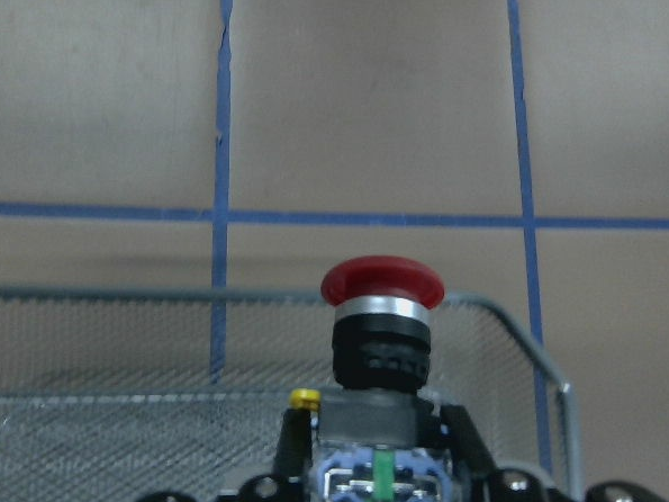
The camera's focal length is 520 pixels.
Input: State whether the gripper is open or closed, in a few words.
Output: Closed around an object.
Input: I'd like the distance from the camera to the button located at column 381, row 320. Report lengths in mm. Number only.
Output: 154
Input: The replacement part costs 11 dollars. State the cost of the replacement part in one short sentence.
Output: The replacement part costs 11 dollars.
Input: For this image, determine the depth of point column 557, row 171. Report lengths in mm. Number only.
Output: 403
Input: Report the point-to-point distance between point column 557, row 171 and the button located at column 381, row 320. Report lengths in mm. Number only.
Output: 308
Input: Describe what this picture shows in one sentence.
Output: A red-capped button with a silver ring and black body stands at the gripper in front of a grey wire mesh basket, with a pale surface divided by blue lines behind it.
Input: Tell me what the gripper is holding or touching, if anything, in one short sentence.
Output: It appears to be holding a push button with a red mushroom-shaped cap and a black body.
